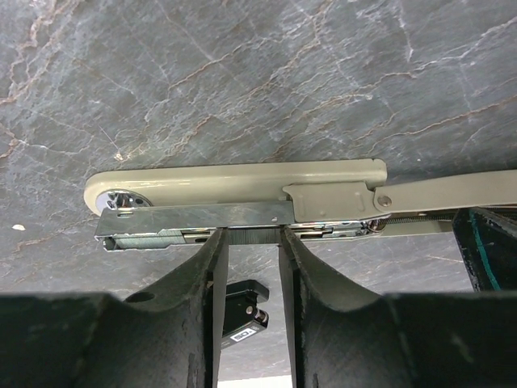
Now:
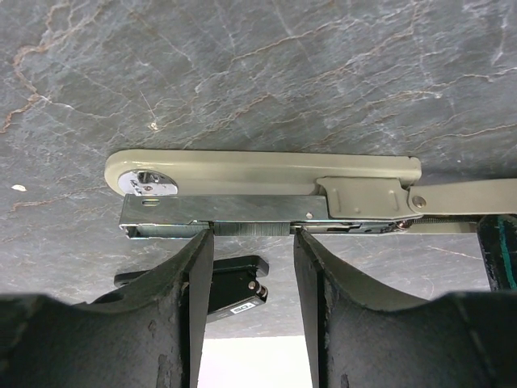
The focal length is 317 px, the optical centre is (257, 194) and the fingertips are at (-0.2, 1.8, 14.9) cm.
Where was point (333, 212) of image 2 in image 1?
[298, 217]
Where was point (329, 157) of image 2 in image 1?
[286, 165]
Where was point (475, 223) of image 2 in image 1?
[450, 220]
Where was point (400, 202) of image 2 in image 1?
[366, 203]
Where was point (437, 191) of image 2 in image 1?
[403, 190]
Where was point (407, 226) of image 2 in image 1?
[381, 228]
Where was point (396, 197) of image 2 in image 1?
[361, 198]
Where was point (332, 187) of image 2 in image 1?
[297, 193]
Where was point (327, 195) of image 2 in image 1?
[293, 201]
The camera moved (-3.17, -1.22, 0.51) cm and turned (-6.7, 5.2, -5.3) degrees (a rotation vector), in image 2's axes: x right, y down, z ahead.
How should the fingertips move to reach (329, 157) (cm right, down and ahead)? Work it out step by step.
Same point in image 1: (286, 165)
Lens distortion: small
Without the rotation = (286, 165) rotated by (6.7, -5.2, 5.3) degrees = (262, 129)
Shift in x = 262 - 329 = -67 px
Pixels from centre = 262 - 257 = 5 px
Depth = (focal length * move right - pixels from centre * move ahead) / shift = (317 * (-3.17) - 5 * 0.51) / (-67) = (-1004.89 - 2.55) / (-67) = -1007.44 / (-67) = 15.0 cm
Right of the camera = (x - centre x) * depth / focal length = (329 - 257) * 15.0 / 317 = 3.4 cm
Down from the camera = (y - centre y) * depth / focal length = (157 - 194) * 15.0 / 317 = -1.8 cm
From the fingertips = (right, down, depth) - fingertips = (3.4, -1.8, 15.0) - (-0.2, 1.8, 14.9) = (3.6, -3.6, 0.1) cm
Between the fingers? no
